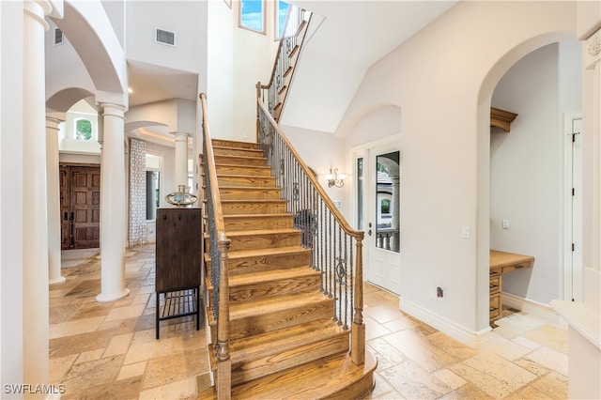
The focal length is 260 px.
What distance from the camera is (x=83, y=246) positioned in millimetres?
7641

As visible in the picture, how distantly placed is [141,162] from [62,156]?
2089 millimetres

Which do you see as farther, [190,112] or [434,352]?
[190,112]

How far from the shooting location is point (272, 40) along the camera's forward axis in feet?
19.8

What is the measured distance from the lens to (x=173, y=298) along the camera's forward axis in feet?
11.4

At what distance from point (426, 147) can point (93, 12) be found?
3880mm

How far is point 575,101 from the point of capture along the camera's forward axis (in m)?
3.09

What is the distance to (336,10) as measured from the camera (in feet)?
9.75

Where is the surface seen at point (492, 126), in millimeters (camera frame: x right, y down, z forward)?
(2593, -995, 3486)

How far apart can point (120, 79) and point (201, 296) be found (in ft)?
11.0

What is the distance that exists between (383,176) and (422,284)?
1.95 metres

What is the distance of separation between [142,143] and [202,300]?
6277mm

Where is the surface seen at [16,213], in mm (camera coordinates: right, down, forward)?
(-1445, 69, 1313)

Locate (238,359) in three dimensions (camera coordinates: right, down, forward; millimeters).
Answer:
(-443, 1145, 1857)

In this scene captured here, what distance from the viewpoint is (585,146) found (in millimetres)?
1418

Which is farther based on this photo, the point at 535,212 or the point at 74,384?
the point at 535,212

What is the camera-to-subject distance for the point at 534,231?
3.31 m

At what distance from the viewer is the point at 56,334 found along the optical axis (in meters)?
2.82

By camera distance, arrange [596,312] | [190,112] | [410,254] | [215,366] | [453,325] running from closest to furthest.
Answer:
1. [596,312]
2. [215,366]
3. [453,325]
4. [410,254]
5. [190,112]

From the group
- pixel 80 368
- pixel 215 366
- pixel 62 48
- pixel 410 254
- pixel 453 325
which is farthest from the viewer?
pixel 62 48

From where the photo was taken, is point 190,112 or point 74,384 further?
point 190,112

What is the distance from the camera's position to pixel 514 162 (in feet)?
11.5

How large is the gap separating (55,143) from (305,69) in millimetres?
4646
